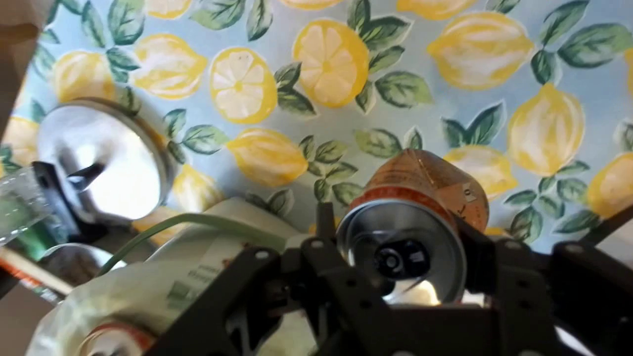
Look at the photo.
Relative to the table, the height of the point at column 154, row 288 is 7.4 inches.
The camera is 14.2 inches above the table.
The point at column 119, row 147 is 0.9 inches above the table.
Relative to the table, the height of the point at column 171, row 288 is 7.2 inches.
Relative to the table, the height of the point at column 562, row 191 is 0.0 inches.
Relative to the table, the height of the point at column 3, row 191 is 2.3 inches.
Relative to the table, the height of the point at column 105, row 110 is 0.7 inches.
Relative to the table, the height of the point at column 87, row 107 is 0.9 inches.
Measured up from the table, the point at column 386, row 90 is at 0.0 inches.
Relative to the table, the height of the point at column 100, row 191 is 0.9 inches.
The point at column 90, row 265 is 1.9 inches above the table.
